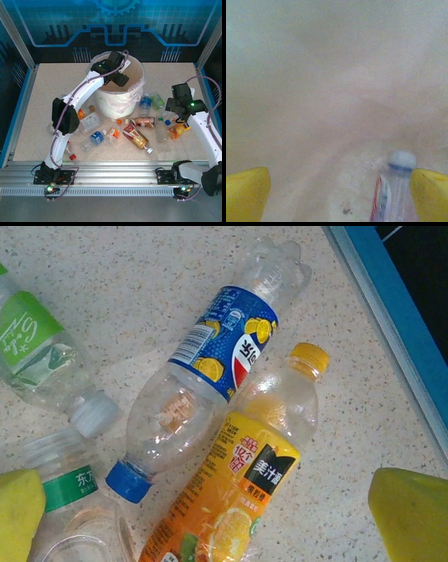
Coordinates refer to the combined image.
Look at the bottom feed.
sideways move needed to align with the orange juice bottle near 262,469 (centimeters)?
right 3.9
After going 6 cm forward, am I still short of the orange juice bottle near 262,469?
Yes
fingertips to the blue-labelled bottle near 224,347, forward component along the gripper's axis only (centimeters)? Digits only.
14.9
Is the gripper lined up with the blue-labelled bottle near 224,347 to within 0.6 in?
No
